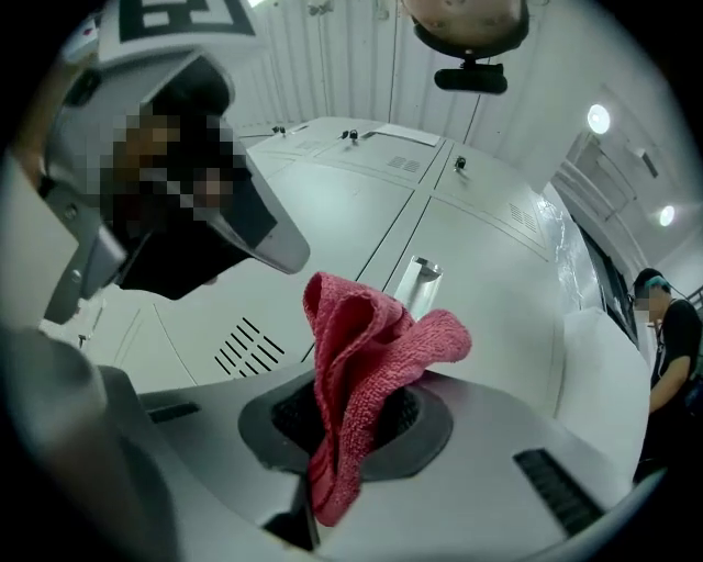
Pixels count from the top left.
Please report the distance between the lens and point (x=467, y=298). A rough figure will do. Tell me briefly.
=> 171 mm or so.
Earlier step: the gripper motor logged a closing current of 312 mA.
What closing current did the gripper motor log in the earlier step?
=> 312 mA
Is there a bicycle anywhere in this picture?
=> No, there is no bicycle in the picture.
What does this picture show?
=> A fisheye view shows a gripper with a crumpled pinkish-red cloth in front of large white cabinet-like doors, with a person in dark clothes off to the right.
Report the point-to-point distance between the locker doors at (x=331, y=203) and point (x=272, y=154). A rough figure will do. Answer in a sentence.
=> The distance is about 294 mm.
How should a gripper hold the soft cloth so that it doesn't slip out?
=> Pinch a thick, bunched fold of it firmly between the jaws.
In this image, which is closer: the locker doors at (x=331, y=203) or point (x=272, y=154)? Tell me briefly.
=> The locker doors at (x=331, y=203), by the look of it.
